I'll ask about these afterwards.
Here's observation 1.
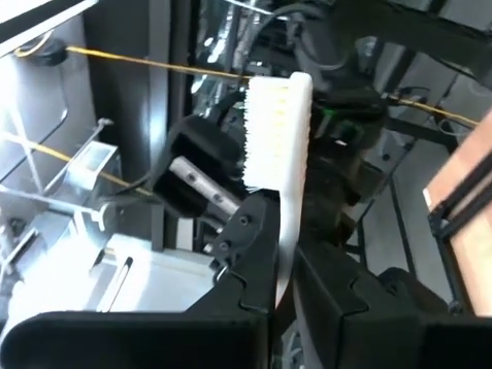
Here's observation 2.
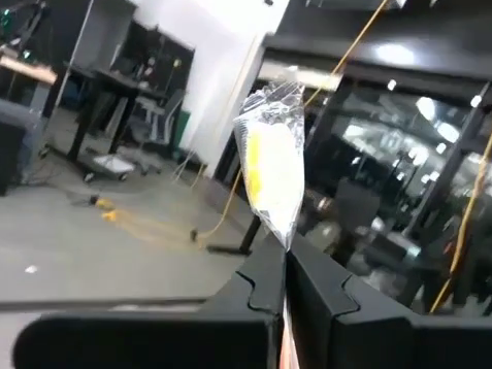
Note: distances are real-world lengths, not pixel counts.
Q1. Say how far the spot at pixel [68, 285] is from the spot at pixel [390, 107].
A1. 3.45 metres

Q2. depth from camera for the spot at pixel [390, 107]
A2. 3.65 metres

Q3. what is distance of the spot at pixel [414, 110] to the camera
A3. 3.46 metres

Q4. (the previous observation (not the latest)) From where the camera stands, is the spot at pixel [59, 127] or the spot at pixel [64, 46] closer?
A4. the spot at pixel [64, 46]

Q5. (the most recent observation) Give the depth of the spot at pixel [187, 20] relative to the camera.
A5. 3.99 metres

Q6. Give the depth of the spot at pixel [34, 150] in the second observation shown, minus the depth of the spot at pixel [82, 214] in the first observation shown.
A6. -0.80 metres

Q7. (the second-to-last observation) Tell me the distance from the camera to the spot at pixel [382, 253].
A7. 2.80 metres

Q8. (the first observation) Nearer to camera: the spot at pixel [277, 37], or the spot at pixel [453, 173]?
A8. the spot at pixel [453, 173]

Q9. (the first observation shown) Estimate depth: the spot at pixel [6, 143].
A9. 2.75 metres

